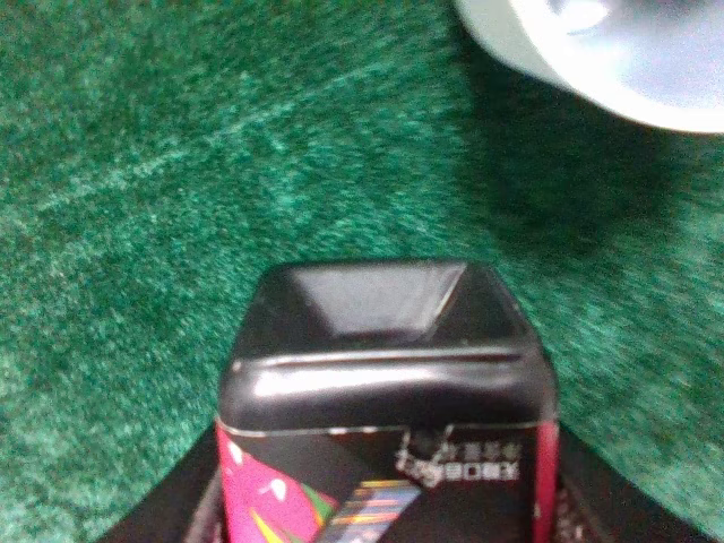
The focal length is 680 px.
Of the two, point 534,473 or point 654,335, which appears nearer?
point 534,473

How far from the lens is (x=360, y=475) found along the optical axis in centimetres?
8.3

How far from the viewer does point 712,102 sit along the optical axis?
108 millimetres

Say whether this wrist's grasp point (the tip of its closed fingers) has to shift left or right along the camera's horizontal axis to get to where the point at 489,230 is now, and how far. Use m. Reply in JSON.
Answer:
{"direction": "right", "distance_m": 0.037}

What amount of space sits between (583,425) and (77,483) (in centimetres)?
18.4

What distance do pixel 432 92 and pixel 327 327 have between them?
0.13 meters

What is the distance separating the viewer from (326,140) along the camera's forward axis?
0.683 ft

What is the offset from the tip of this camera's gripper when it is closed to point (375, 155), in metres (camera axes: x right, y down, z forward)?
(0.000, -0.068, 0.090)

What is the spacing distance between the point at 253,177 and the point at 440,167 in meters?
0.06

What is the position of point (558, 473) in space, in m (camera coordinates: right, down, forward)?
(0.026, 0.026, 0.090)

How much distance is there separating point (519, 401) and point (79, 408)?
0.20m

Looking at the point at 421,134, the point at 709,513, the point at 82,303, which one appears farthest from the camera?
the point at 709,513

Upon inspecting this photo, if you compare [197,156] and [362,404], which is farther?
[197,156]

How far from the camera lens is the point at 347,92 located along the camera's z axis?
203 millimetres

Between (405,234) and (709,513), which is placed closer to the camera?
(405,234)

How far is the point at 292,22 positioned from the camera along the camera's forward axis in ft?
0.64

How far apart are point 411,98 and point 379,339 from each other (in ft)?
0.43

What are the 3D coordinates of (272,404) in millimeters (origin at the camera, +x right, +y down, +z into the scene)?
(-10, 15, 81)

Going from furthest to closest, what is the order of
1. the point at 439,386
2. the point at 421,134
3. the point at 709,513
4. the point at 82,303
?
1. the point at 709,513
2. the point at 82,303
3. the point at 421,134
4. the point at 439,386

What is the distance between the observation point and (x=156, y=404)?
24.2cm

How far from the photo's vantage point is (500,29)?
13.5 cm

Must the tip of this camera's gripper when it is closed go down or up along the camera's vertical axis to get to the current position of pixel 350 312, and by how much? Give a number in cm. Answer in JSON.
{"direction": "up", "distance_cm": 2.6}

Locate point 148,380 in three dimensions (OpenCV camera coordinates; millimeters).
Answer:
(-73, 36, 238)

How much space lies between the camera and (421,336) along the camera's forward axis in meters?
0.09

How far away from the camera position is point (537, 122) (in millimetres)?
205

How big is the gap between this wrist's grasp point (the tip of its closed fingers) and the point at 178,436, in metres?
0.15
